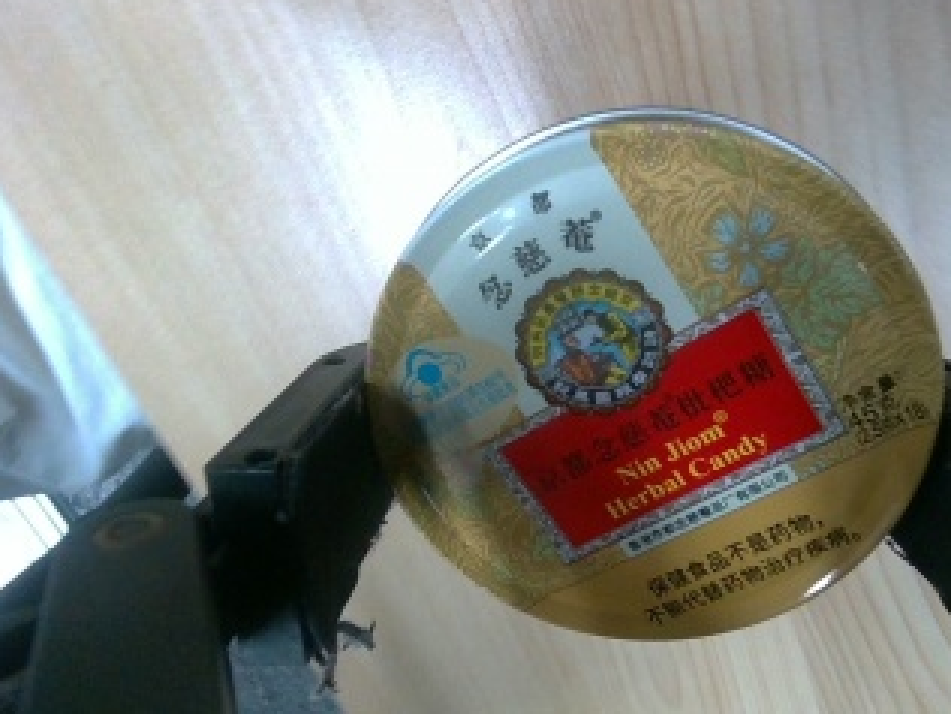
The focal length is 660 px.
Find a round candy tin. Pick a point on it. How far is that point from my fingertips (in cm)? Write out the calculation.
Where the fingertips would meet: pixel (616, 390), depth ≈ 11.2 cm
Round candy tin: pixel (657, 375), depth ≈ 7.7 cm
Ahead = object depth − fingertip depth = 7.7 − 11.2 = -3.5 cm
Right of the fingertips ≈ 0.2 cm
Down from the fingertips ≈ -0.4 cm
Total distance = √(ahead² + right² + down²) = √((-3.5)² + 0.2² + (-0.4)²) = 3.5 cm
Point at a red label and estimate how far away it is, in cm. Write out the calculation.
Location: (606, 465)
Edge pixels: (543, 506), (791, 370)
Size in the image = √((791 − 543)² + (506 − 370)²) = 283 px
Physical size ≈ 3.5 cm
Distance from the camera = focal length × physical size / size in the image = 660 × 3.5 / 283 = 8.2 cm
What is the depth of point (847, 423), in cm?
7.8
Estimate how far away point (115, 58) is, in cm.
15.9
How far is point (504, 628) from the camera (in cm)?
22.4
